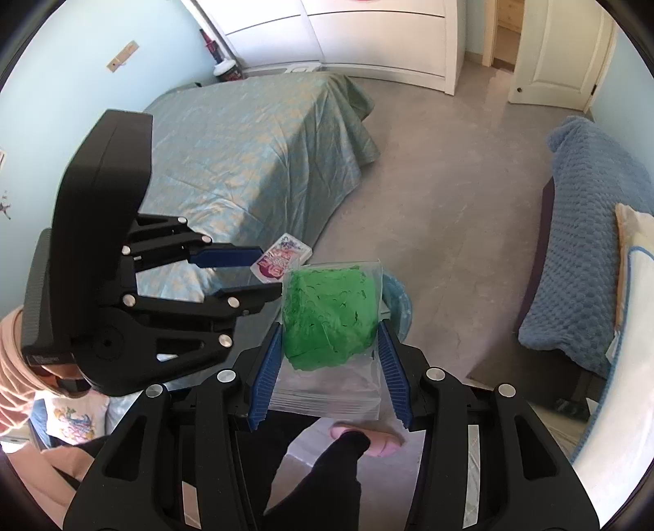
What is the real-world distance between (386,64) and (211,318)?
4.994 ft

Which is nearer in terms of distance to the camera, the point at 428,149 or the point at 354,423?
the point at 354,423

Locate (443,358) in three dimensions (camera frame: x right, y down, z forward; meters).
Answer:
(0.385, 0.307, 0.735)

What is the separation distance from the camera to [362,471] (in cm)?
68.6

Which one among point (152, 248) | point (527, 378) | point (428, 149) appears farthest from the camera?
point (428, 149)

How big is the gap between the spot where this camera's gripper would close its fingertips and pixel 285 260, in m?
0.075

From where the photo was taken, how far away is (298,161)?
0.657m

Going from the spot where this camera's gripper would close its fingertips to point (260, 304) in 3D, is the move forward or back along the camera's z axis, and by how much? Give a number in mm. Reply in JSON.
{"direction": "forward", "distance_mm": 25}

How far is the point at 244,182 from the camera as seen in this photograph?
1.908ft

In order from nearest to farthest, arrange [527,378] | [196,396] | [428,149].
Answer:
[196,396] < [527,378] < [428,149]

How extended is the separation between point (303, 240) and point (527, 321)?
749 mm

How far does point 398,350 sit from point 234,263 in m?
0.134

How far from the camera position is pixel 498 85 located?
0.942 m

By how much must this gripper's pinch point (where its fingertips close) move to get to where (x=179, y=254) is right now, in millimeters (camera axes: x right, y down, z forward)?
(-103, -45, 21)

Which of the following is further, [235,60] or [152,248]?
[235,60]

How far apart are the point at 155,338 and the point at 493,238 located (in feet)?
3.238

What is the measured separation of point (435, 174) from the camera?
910 mm

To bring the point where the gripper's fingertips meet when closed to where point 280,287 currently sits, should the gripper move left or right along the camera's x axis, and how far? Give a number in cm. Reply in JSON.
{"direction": "left", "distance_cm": 3.4}

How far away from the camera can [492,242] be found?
0.780 m

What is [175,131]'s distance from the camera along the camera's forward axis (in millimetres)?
810

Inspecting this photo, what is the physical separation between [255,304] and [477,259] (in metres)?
0.860

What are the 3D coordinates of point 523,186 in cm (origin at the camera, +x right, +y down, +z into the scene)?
(82.8, -34.1, 78.6)

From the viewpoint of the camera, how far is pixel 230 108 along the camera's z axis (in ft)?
2.332

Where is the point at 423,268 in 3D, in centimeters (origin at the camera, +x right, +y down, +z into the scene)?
(33.0, 1.0, 83.3)

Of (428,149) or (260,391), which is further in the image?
(428,149)

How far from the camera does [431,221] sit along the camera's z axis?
0.867 m

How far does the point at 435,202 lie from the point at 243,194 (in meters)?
0.693
